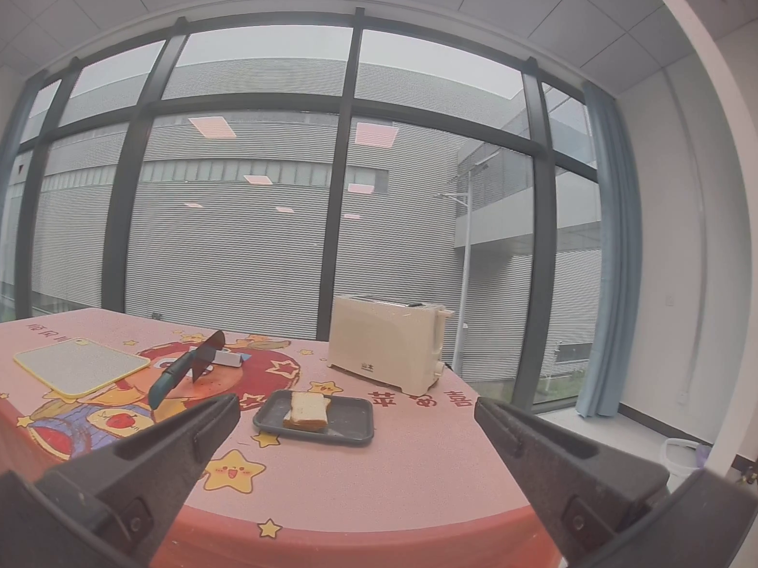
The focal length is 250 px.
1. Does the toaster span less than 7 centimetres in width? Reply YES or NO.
NO
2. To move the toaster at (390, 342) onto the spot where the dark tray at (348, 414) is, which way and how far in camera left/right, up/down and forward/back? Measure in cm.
left: 7.5 centimetres, down: 8.4 centimetres, back: 11.2 centimetres
